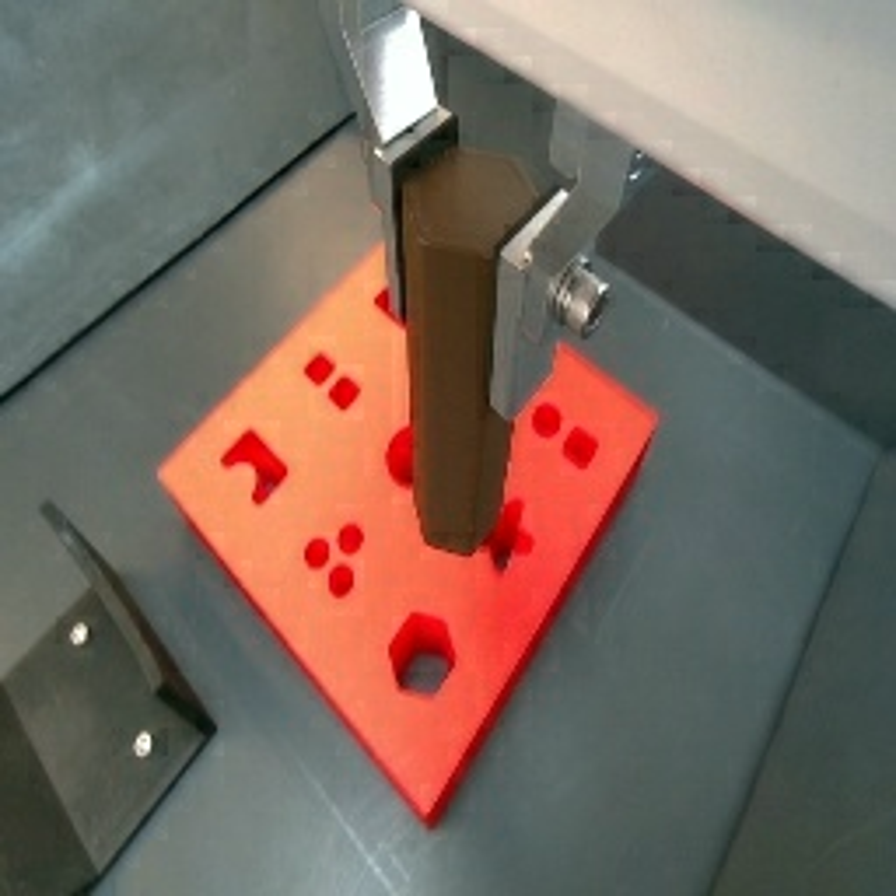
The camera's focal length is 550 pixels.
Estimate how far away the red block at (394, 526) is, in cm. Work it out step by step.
Actual span ≈ 23.5 cm
Edge pixels: (209, 421), (552, 617)
Span in the image = sqrt((552 - 209)^2 + (617 - 421)^2) = 395 px
Depth = focal length * actual span / span in the image = 550 * 23.5 / 395 = 32.7 cm
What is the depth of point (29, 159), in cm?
43.5
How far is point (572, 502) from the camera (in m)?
0.33
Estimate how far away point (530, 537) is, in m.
0.32
